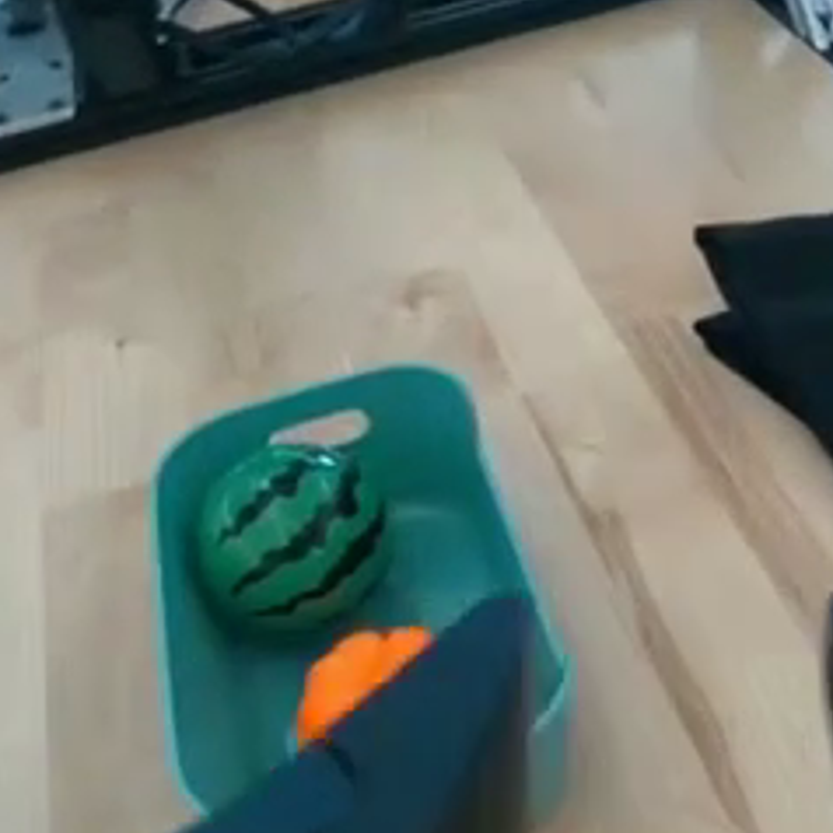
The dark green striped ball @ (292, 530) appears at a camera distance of 32.6cm.
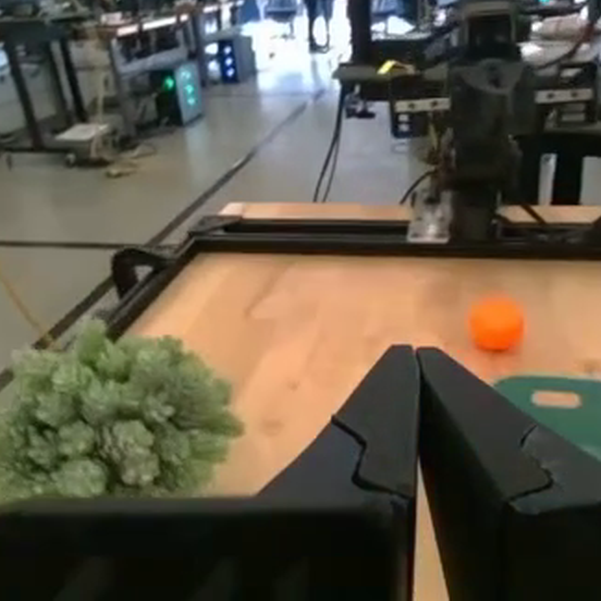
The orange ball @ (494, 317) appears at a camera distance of 54.5cm.
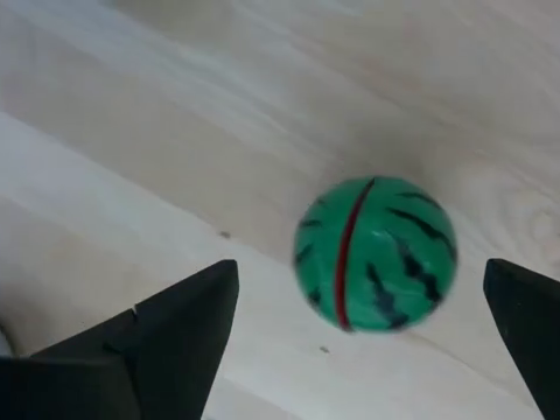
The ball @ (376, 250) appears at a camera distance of 12.1cm.
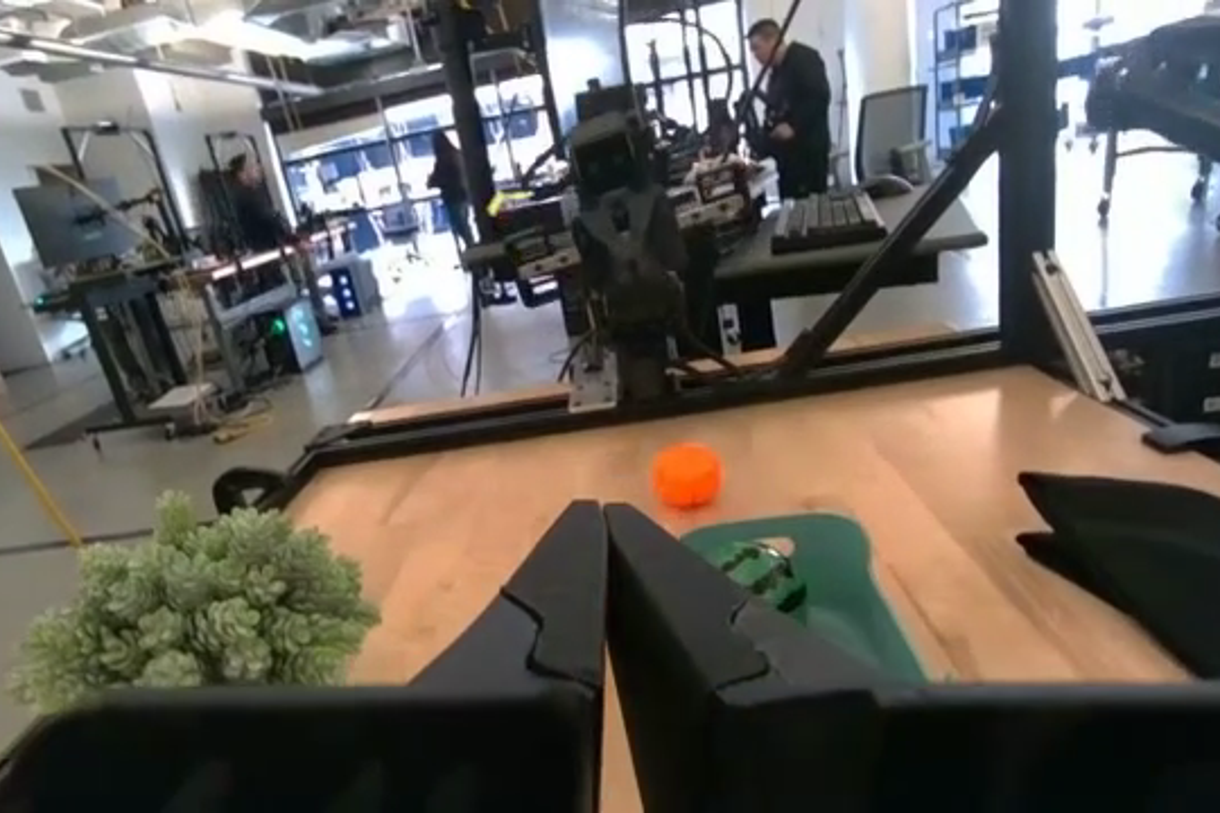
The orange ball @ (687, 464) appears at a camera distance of 54.2cm.
